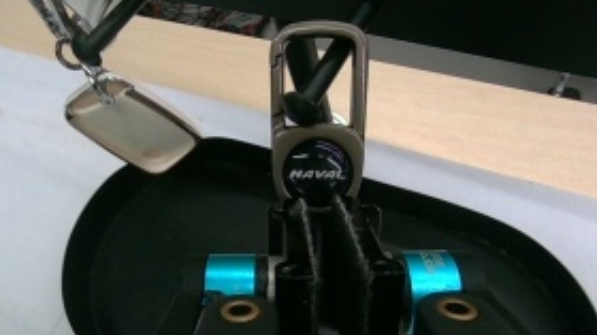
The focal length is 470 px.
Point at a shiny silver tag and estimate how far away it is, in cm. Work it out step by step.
Location: (128, 120)
Opposite edges: (82, 90), (182, 156)
Size in pixels = √((182 − 82)² + (156 − 90)²) = 120 px
Real size ≈ 6.4 cm
Distance from the camera = focal length × real size ÷ size in pixels = 470 × 6.4 ÷ 120 = 25.1 cm
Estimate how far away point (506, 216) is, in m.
0.271
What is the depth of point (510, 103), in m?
0.324
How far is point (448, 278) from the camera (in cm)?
8.0
